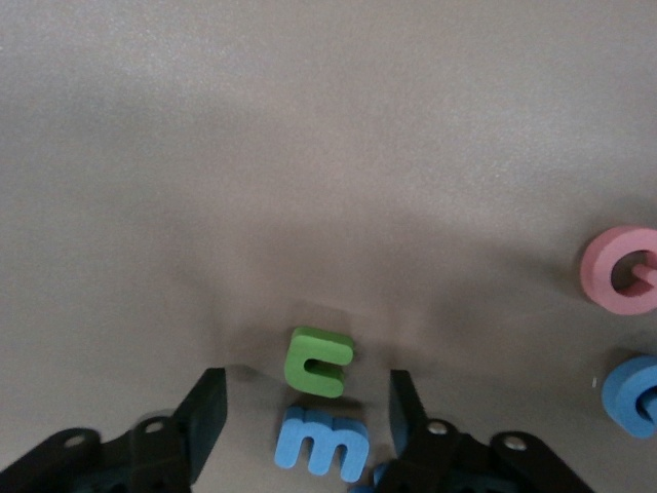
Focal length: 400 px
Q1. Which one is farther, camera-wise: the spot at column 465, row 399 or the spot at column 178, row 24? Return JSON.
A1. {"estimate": "spot at column 465, row 399"}

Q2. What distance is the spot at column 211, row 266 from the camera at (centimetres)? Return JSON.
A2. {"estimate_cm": 14.9}

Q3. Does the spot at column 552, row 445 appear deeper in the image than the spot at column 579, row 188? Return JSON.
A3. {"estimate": true}

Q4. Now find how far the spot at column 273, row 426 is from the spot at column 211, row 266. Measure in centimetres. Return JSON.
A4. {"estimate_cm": 7.2}

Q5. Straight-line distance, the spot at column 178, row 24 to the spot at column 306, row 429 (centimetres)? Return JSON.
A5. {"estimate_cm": 15.3}

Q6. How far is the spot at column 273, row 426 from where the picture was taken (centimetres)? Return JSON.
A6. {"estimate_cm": 16.4}

